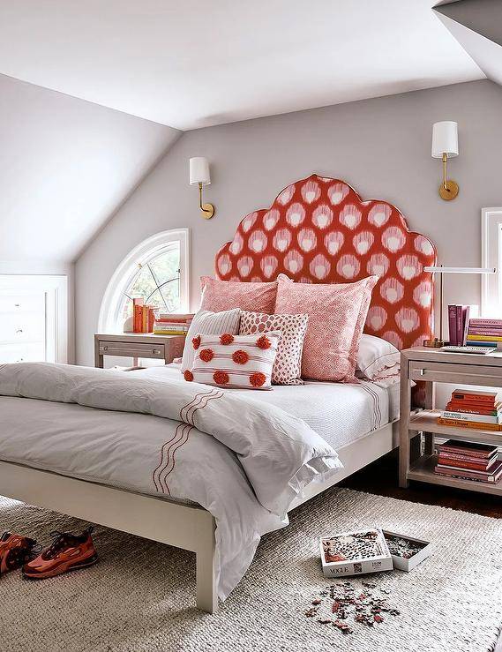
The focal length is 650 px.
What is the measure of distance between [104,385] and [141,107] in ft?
8.13

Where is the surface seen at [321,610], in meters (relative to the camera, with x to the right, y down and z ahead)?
(0.23, 0.93, 2.13)

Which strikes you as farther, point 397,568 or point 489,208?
point 489,208

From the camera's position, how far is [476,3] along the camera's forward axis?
105 inches

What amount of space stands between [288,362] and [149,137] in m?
2.30

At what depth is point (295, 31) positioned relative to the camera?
3076 millimetres

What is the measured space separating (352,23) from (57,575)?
104 inches

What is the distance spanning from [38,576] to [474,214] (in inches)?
117

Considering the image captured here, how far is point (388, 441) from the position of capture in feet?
11.5

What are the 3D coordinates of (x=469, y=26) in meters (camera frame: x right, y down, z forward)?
(0.91, -1.25, 2.72)

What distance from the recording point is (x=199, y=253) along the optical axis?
4.95 m

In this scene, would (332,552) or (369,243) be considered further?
(369,243)

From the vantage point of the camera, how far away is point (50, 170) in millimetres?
4531

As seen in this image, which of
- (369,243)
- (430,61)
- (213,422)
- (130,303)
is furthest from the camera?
(130,303)

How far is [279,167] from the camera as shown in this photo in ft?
14.9

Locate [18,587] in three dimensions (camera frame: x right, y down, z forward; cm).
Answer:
(-81, 91, 227)

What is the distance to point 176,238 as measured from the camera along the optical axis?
5.08m

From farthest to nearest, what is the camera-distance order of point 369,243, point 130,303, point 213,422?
point 130,303
point 369,243
point 213,422

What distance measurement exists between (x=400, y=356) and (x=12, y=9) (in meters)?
2.57

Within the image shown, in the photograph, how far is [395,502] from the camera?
3.21 m

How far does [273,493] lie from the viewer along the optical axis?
2154 millimetres

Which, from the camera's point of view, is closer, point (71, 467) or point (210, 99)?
point (71, 467)

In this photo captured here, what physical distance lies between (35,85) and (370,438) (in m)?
2.82
